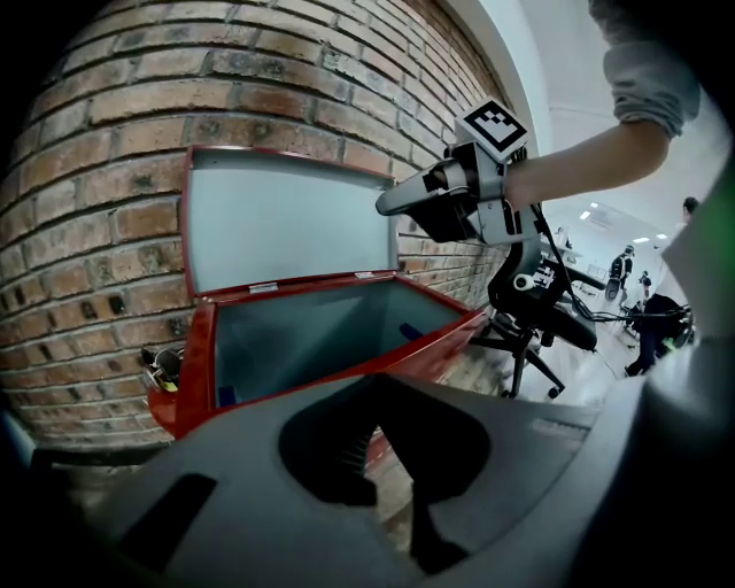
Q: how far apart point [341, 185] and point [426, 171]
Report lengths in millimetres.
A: They're about 179 mm apart.
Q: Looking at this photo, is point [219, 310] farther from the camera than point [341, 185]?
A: no
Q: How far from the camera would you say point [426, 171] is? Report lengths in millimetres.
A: 158 mm or so.
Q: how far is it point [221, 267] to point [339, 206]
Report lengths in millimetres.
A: My estimate is 212 mm.
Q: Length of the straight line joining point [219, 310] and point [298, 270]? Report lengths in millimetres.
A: It comes to 129 mm.
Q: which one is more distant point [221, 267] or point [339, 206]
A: Point [339, 206] is the farther one.
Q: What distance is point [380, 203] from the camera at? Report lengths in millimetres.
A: 194 mm or so.
